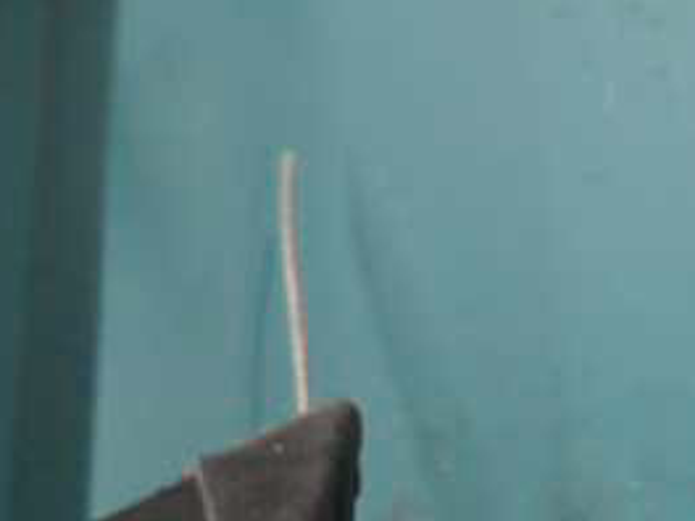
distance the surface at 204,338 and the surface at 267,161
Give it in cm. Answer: About 3.8 centimeters.
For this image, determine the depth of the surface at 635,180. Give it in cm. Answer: About 31.9 centimeters.
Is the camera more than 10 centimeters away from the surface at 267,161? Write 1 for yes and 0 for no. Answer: 1
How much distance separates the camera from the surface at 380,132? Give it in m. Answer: About 0.326 meters.
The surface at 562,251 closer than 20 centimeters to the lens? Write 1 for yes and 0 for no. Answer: 0
